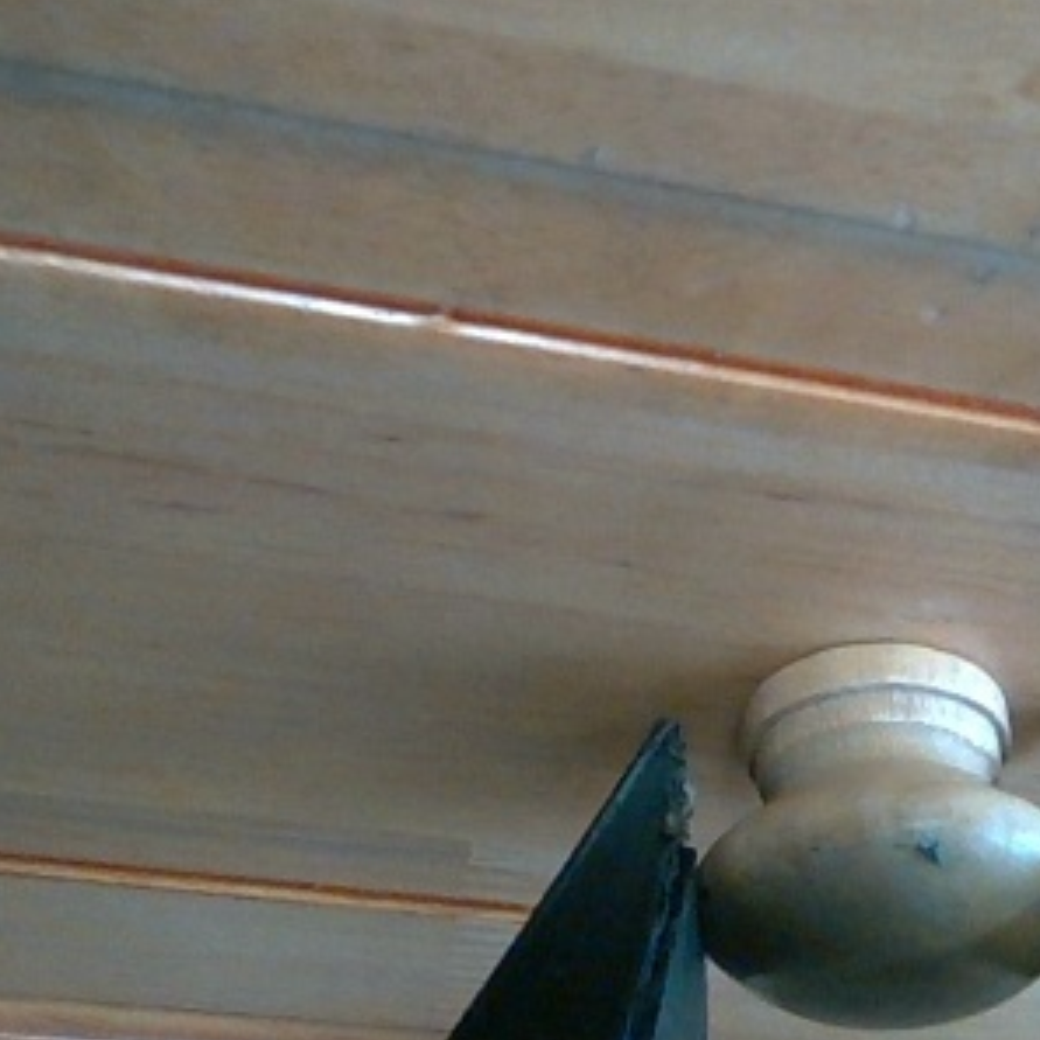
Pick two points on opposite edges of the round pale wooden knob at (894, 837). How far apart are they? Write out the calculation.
Physical size: about 2.4 cm
Opposite edges: (894, 646), (894, 1024)
Size in the image = 1024 - 646 = 378 px
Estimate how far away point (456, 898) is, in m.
0.12
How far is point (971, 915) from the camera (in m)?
0.08
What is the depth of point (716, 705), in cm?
9.8
